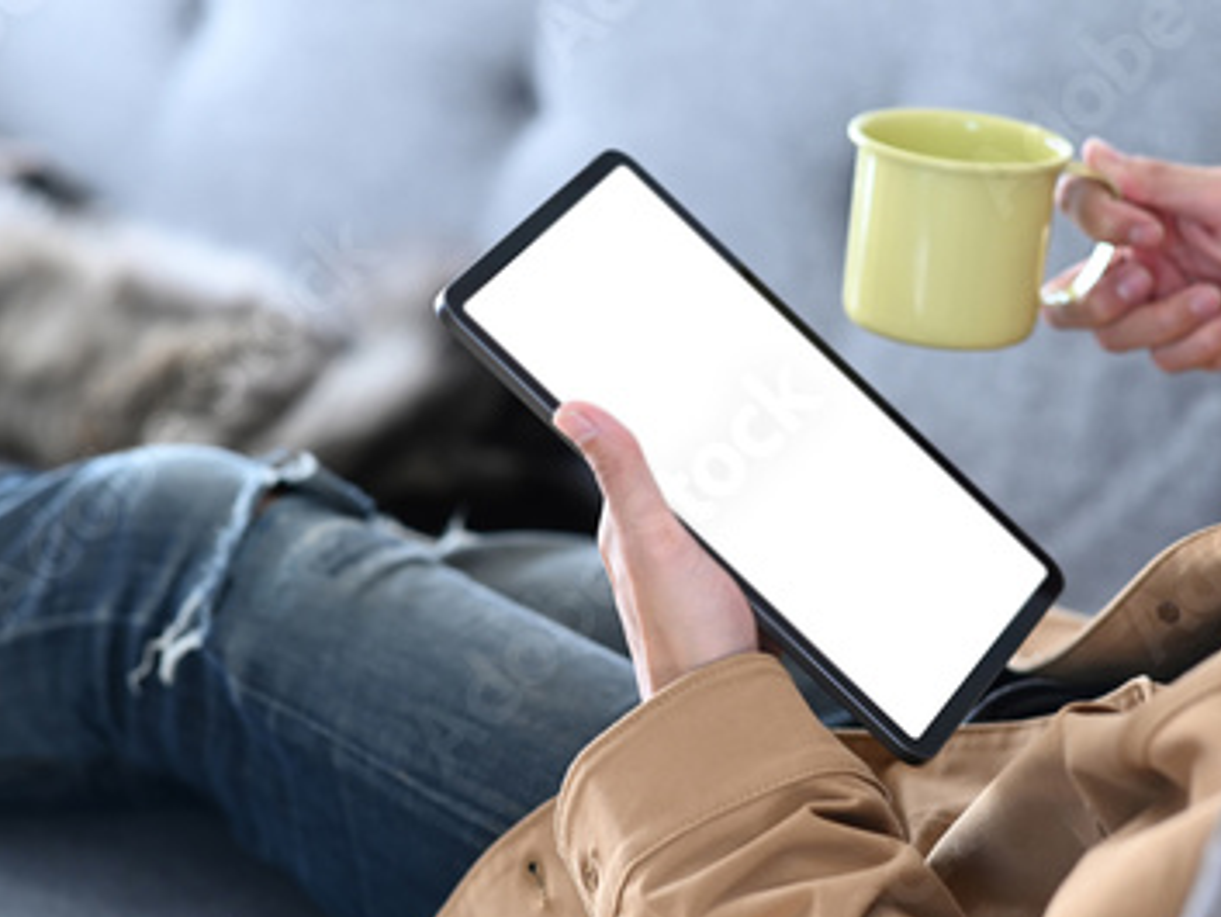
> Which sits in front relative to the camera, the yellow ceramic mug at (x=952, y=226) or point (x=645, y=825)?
point (x=645, y=825)
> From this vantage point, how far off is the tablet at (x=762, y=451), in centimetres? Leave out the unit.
98.7
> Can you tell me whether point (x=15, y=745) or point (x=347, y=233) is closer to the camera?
point (x=15, y=745)
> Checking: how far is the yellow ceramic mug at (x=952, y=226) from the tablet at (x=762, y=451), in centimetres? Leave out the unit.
11.5
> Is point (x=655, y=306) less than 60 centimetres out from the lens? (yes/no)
no
